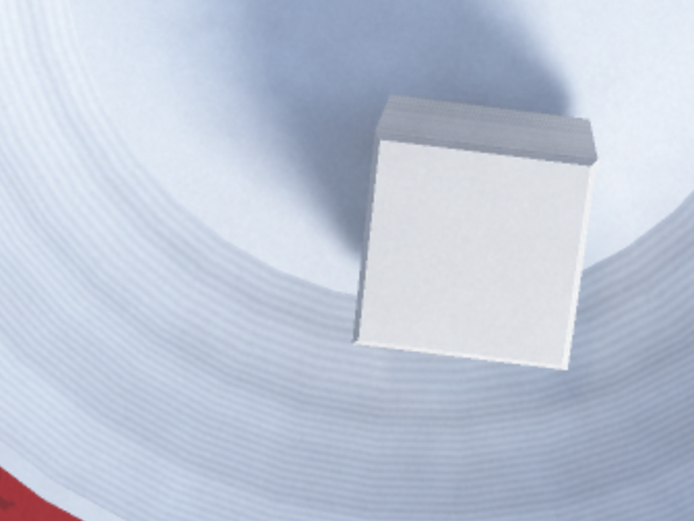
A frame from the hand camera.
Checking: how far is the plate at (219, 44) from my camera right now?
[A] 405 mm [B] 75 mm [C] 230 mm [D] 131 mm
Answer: [C] 230 mm
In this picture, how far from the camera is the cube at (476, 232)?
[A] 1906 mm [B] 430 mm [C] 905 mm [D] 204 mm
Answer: [D] 204 mm
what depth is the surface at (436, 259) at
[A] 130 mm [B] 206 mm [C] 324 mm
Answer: [B] 206 mm
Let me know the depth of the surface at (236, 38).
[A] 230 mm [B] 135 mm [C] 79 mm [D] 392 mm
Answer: [A] 230 mm
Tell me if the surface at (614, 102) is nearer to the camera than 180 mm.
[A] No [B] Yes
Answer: [A] No
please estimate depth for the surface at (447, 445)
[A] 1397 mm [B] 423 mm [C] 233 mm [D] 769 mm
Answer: [C] 233 mm
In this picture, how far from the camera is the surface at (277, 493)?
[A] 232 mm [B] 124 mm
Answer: [A] 232 mm
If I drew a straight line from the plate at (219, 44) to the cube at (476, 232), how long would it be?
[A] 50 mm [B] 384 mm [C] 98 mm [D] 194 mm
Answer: [A] 50 mm
